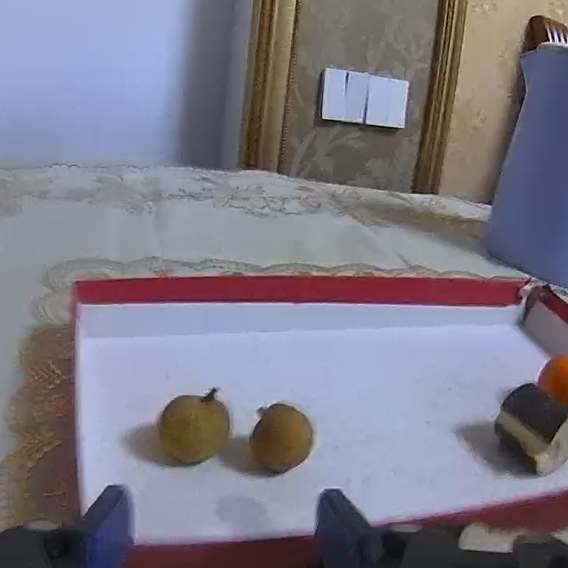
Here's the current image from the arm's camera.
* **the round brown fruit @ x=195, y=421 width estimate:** 29 mm.
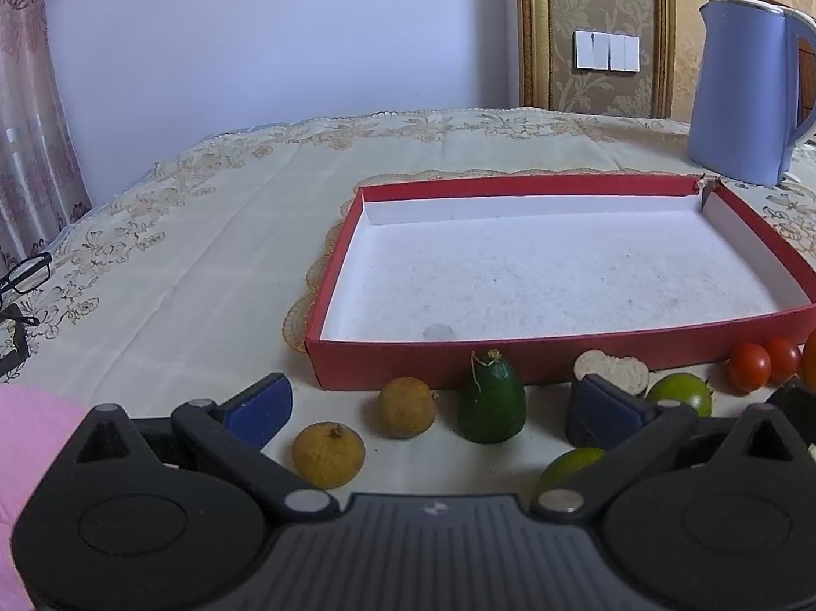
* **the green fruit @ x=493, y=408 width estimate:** 27 mm.
